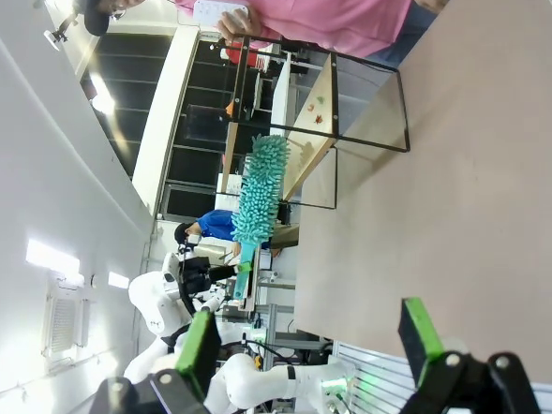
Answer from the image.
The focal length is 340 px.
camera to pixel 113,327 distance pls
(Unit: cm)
The depth is 388.8 cm.
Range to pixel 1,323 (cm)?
The depth is 165.8 cm.
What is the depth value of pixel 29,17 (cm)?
It's 149.8 cm away.
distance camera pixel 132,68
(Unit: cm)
Somewhere near 428.3 cm.
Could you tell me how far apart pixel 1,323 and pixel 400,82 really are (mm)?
~2553 mm
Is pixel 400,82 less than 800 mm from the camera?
yes
